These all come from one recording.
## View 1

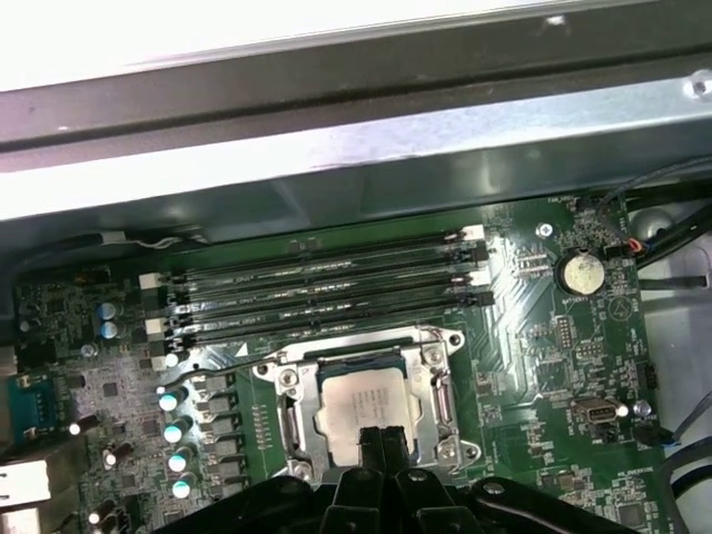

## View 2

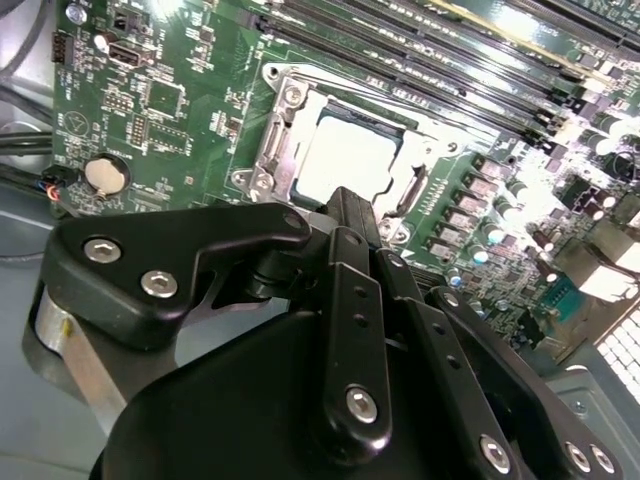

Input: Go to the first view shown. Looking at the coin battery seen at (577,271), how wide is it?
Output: 2.3 centimetres wide.
